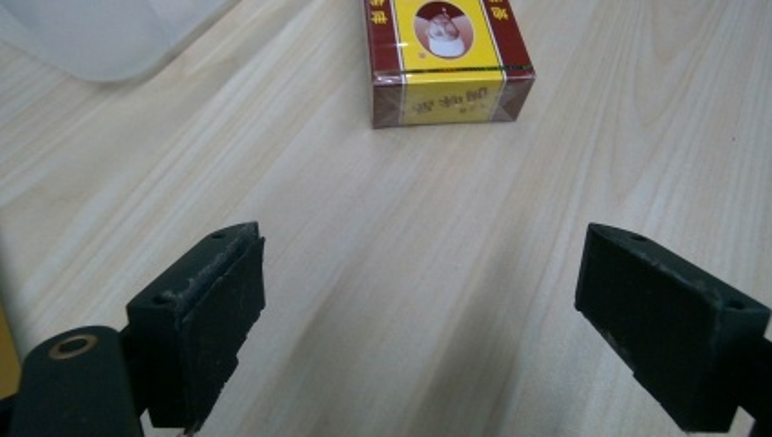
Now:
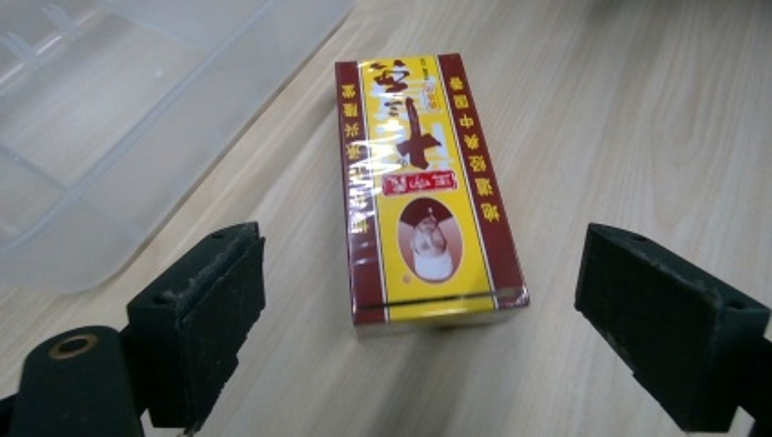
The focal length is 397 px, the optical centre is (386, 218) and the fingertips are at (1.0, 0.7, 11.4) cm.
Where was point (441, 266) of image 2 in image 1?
[454, 48]
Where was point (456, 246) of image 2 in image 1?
[467, 35]
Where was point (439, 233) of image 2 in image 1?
[452, 26]
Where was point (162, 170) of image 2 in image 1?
out of view
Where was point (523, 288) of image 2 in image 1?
[529, 66]
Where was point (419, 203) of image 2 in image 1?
[434, 4]
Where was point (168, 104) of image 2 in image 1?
out of view
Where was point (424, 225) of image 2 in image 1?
[438, 20]
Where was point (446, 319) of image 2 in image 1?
[458, 90]
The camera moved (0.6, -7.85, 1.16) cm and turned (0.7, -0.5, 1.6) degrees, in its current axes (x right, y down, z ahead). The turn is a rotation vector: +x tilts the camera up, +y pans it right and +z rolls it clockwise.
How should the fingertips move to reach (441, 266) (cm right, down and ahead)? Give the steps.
Same point in image 1: (454, 48)
Lens distortion: small
Corrected for the turn = (454, 48) rotated by (-0.7, 0.5, -1.6) degrees = (453, 52)
Parallax in y = 52 − 266 = -214 px
Pixels from centre = 52 − 218 = -166 px
Depth = (focal length × move down − pixels from centre × move ahead) ÷ parallax = (397 × (-7.85) − (-166) × 1.16) ÷ (-214) = (-3116.45 − (-192.56)) ÷ (-214) = -2923.89 ÷ (-214) = 13.7 cm
Right of the camera = (x − centre x) × depth ÷ focal length = (441 − 386) × 13.7 ÷ 397 = 1.9 cm
Down from the camera = (y − centre y) × depth ÷ focal length = (266 − 218) × 13.7 ÷ 397 = 1.7 cm
From the fingertips = (right, down, depth) − fingertips = (1.9, 1.7, 13.7) − (1.0, 0.7, 11.4) = (0.9, 1.0, 2.3) cm
Between the fingers? no
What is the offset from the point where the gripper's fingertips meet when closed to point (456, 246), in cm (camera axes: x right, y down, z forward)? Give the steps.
Same point in image 1: (467, 35)
Lens distortion: small
Corrected for the turn = (467, 35) rotated by (-0.7, 0.5, -1.6) degrees = (465, 38)
Parallax in y = 38 − 246 = -208 px
Pixels from centre = 38 − 218 = -180 px
Depth = (focal length × move down − pixels from centre × move ahead) ÷ parallax = (397 × (-7.85) − (-180) × 1.16) ÷ (-208) = (-3116.45 − (-208.8)) ÷ (-208) = -2907.65 ÷ (-208) = 14.0 cm
Right of the camera = (x − centre x) × depth ÷ focal length = (456 − 386) × 14.0 ÷ 397 = 2.5 cm
Down from the camera = (y − centre y) × depth ÷ focal length = (246 − 218) × 14.0 ÷ 397 = 1.0 cm
From the fingertips = (right, down, depth) − fingertips = (2.5, 1.0, 14.0) − (1.0, 0.7, 11.4) = (1.5, 0.3, 2.6) cm
Between the fingers? no
